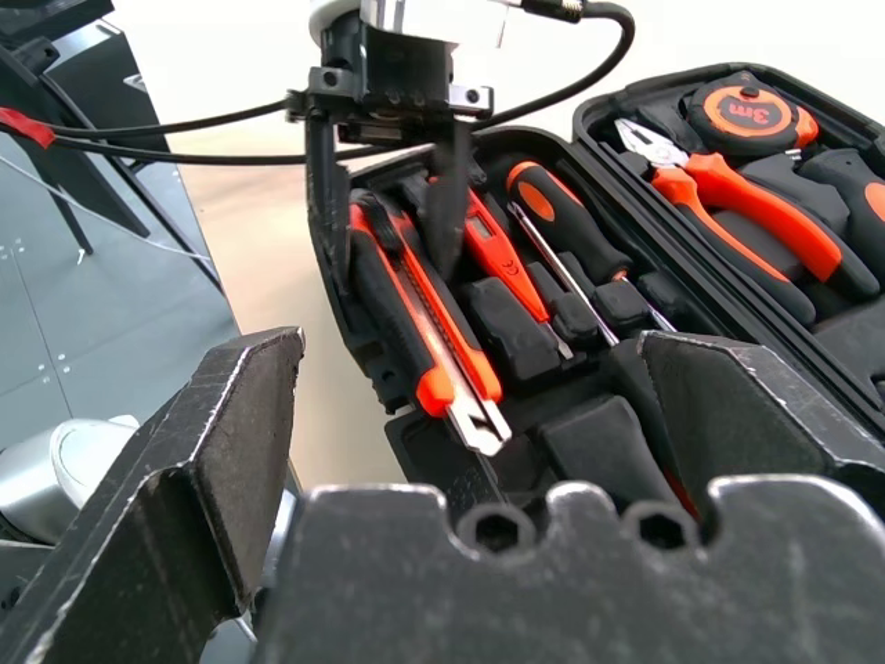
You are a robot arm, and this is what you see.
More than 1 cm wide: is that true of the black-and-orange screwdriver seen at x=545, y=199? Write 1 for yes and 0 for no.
1
